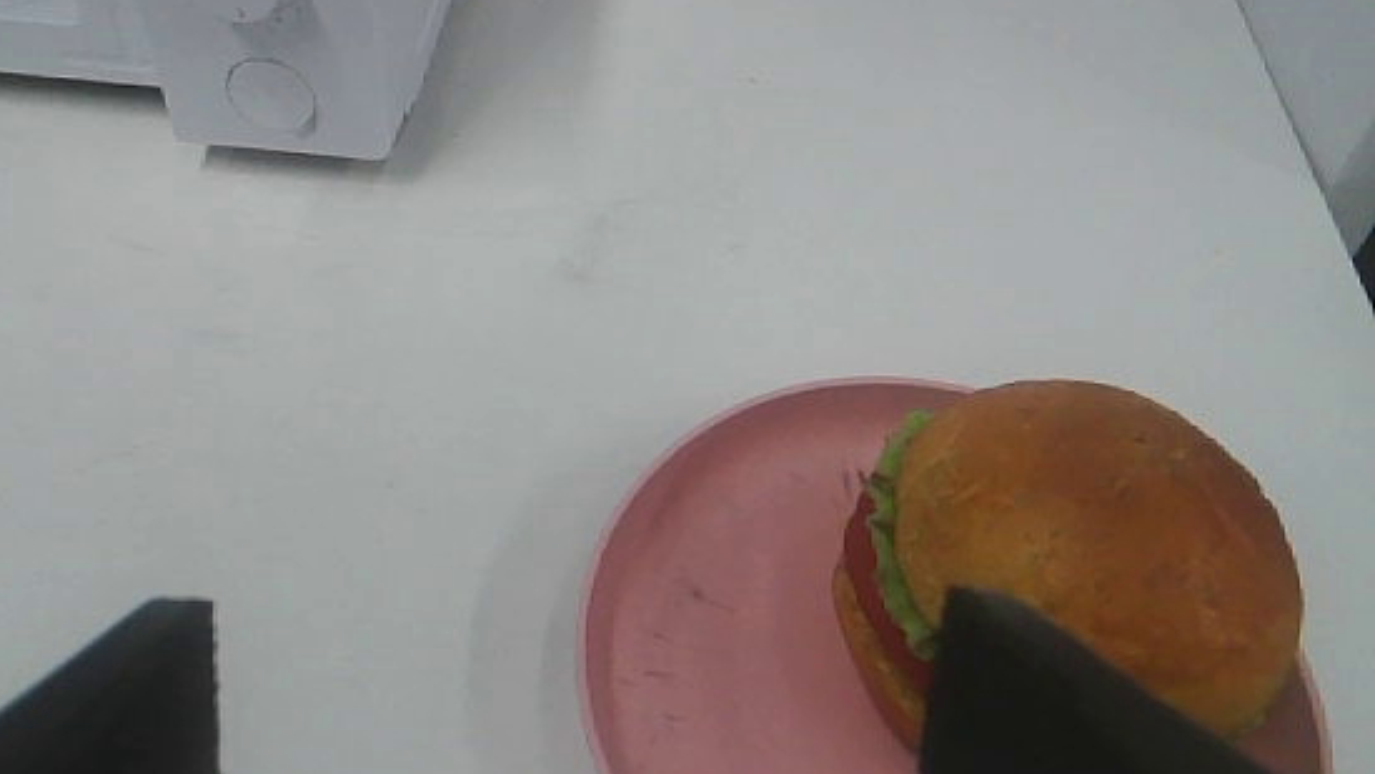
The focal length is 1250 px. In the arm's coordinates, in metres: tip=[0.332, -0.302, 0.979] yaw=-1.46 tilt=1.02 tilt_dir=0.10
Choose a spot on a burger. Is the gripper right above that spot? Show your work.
Burger: at (1088, 562)
Where the gripper would land: below the image
Error right in the image ≈ 0.132 m
Error up in the image ≈ 0.097 m
Image right, in the arm's axes = (cos(yaw), sin(yaw)) = (cos(-1.46), sin(-1.46)) = (0.111, -0.994)
Image up, in the arm's axes = (-sin(yaw), cos(yaw)) = (0.994, 0.111)
Move = error right × image right + error up × image up = 0.132 × (0.111, -0.994) + 0.097 × (0.994, 0.111) = (0.111, -0.120) m
New position = tip + move = (0.332, -0.302) + (0.111, -0.120) = (0.443, -0.422) m
Distance to move = √(0.111² + (-0.120)²) = 0.163 m
Lined up (within 0.02 m)? 0.163 ≥ 0.02, so no
